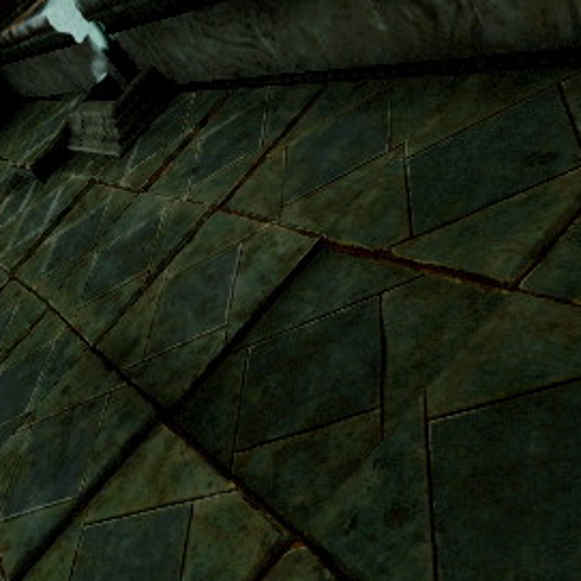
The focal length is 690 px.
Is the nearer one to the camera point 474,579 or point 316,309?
point 474,579

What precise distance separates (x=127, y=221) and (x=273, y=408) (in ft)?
6.04

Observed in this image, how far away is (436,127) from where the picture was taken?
8.21 ft

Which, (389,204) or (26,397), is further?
(26,397)

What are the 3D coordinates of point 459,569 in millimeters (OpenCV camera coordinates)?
(328, 550, 1346)

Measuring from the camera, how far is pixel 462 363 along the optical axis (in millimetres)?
1715

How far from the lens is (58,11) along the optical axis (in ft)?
15.2

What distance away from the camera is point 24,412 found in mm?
2862

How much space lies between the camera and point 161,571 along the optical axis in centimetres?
176

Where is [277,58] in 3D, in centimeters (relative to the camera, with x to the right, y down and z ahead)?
(-9, -103, 339)

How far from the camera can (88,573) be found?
1.90 m

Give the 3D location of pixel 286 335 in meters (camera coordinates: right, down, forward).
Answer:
(-0.02, 0.15, 2.25)

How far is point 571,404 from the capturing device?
1488 mm

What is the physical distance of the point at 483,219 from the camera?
205cm

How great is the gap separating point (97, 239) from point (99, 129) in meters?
1.19

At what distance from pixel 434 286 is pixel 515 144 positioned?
491 mm

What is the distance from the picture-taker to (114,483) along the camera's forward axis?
2.14 meters

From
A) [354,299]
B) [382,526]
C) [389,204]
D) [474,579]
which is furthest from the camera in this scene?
[389,204]

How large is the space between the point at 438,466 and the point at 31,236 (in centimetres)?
354

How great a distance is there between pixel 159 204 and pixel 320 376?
1.72 meters

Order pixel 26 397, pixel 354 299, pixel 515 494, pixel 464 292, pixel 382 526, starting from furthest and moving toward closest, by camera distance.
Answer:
pixel 26 397 → pixel 354 299 → pixel 464 292 → pixel 382 526 → pixel 515 494

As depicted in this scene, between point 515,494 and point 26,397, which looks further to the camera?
point 26,397

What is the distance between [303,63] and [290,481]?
2.09 metres
